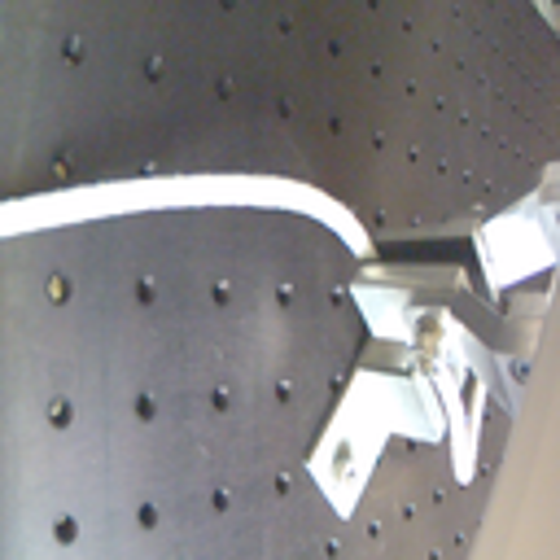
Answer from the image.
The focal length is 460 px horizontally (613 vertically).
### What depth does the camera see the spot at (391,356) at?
Roughly 0.169 meters.

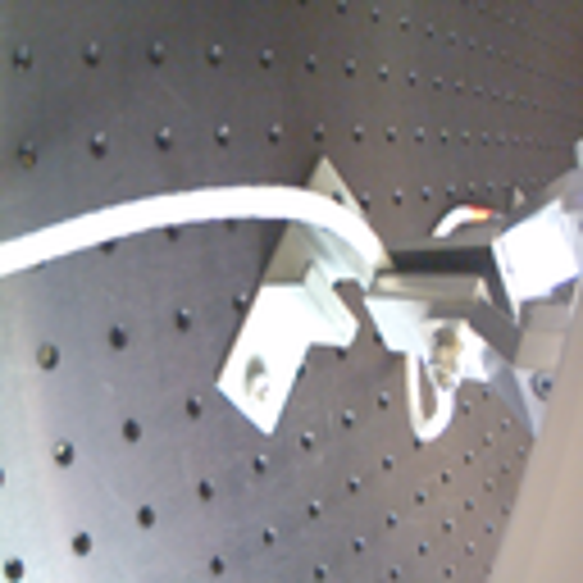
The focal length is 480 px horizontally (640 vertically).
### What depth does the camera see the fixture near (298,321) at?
Roughly 0.192 meters.

